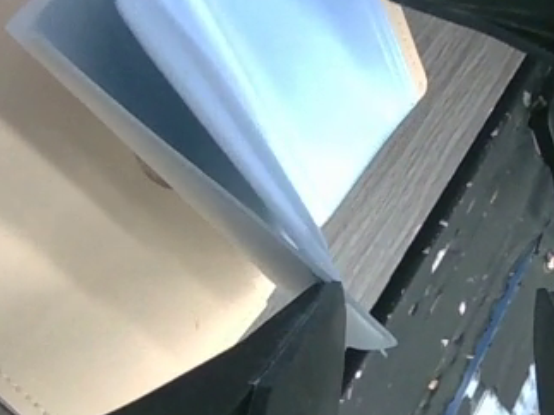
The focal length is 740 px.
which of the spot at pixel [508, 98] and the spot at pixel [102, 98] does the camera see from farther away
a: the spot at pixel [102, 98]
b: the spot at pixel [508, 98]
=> b
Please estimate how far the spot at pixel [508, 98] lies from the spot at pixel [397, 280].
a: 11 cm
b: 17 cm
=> a
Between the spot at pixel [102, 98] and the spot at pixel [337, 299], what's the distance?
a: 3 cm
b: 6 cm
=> b
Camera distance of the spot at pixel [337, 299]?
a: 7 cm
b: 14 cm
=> b
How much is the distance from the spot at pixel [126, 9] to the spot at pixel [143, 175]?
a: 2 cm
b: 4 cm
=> b
